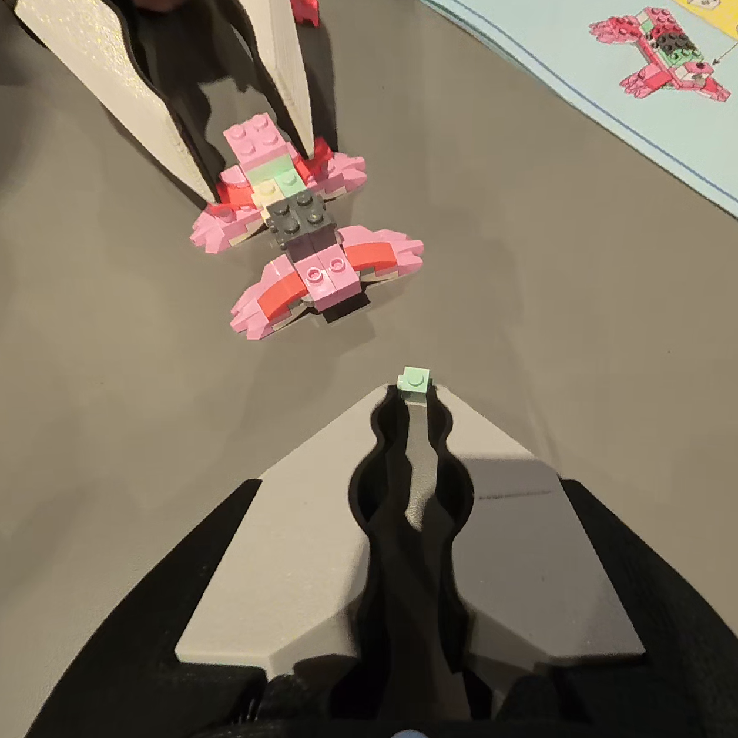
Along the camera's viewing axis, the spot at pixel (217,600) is 7.0 centimeters out.
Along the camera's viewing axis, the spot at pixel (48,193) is 21.3 centimeters out.
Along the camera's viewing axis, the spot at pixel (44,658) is 13.6 centimeters out.
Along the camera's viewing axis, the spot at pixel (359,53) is 22.5 centimeters out.
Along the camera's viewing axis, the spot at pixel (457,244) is 17.8 centimeters out.
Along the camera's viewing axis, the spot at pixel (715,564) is 12.0 centimeters out.
